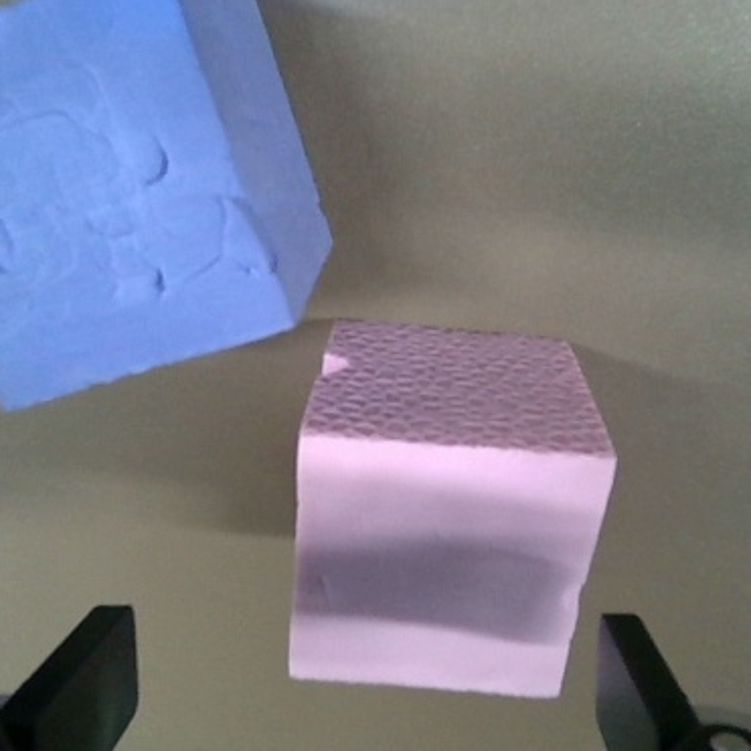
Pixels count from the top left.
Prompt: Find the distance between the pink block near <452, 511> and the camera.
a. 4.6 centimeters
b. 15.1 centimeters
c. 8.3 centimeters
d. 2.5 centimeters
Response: b

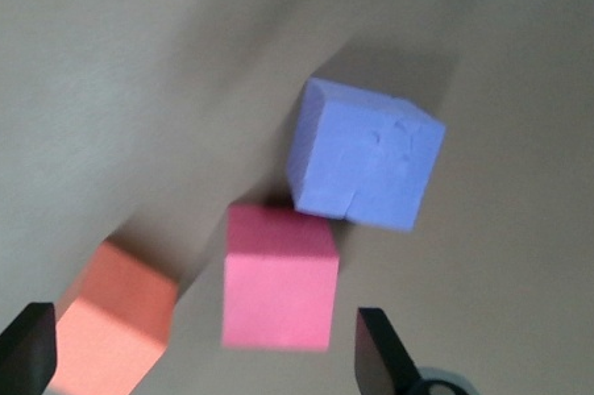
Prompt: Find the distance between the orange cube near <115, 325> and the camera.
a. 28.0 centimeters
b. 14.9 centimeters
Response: a

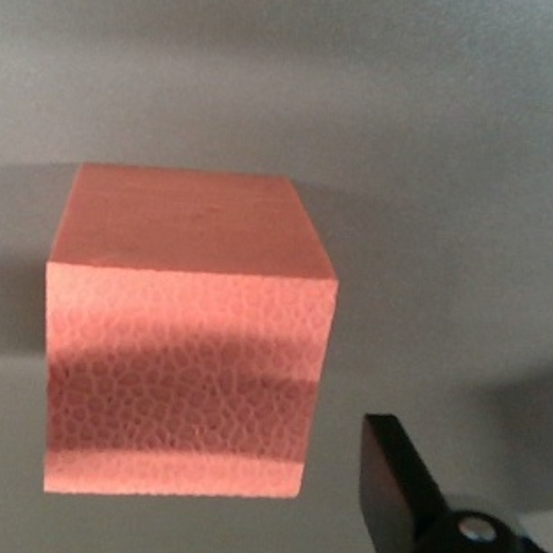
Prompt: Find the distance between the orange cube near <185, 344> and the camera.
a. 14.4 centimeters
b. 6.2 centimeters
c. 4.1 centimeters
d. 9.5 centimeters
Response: a

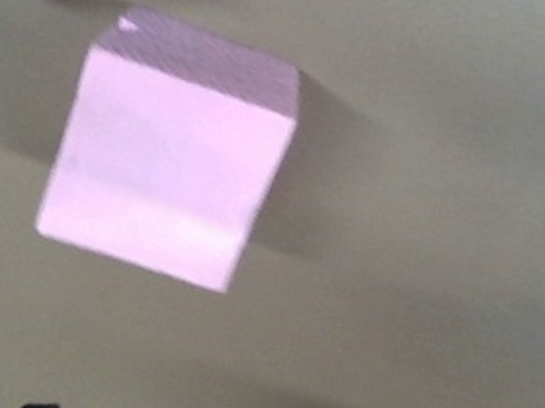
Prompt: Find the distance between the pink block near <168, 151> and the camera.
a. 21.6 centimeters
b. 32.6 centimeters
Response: a

